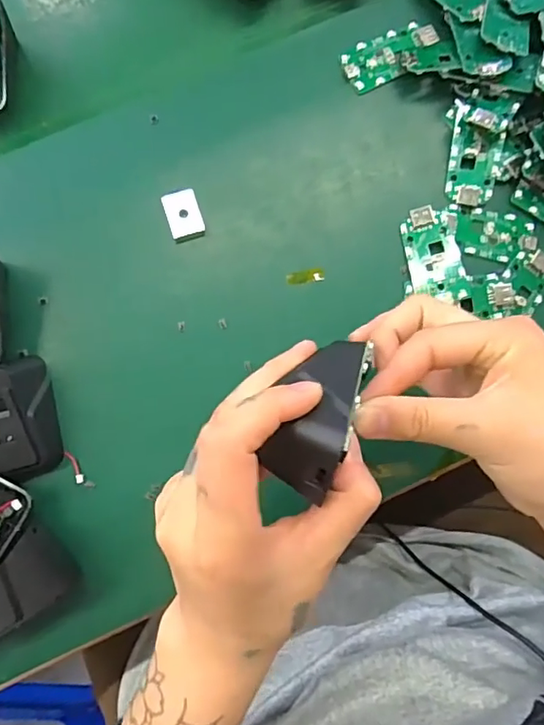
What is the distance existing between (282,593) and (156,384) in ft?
0.530

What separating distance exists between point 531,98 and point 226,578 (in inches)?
13.32

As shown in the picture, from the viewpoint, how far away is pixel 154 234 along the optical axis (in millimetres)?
337

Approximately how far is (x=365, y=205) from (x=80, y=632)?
0.314m

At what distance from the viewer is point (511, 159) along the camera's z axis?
0.344 m

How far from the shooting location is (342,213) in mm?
343

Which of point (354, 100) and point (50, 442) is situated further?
point (354, 100)

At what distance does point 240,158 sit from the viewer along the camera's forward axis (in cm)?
35.1

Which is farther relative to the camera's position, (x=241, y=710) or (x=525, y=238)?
(x=525, y=238)

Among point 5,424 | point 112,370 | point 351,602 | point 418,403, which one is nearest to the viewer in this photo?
point 418,403

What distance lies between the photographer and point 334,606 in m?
0.375

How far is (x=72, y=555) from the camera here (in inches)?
12.37

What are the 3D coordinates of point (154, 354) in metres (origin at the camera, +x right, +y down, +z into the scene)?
(-0.073, -0.005, 0.331)

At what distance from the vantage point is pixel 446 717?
0.291m

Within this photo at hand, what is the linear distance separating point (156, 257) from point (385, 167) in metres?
0.159

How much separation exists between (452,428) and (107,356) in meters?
0.208

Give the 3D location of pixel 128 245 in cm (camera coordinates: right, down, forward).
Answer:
(-9.0, -7.3, 33.7)

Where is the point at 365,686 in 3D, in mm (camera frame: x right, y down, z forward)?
(55, 190, 314)

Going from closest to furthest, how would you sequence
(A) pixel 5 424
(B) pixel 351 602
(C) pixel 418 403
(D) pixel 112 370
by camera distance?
(C) pixel 418 403
(A) pixel 5 424
(D) pixel 112 370
(B) pixel 351 602

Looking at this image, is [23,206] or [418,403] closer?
[418,403]

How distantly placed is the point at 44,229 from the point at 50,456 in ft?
0.462

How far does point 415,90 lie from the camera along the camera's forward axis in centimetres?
35.4

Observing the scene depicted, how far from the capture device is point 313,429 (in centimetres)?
19.6
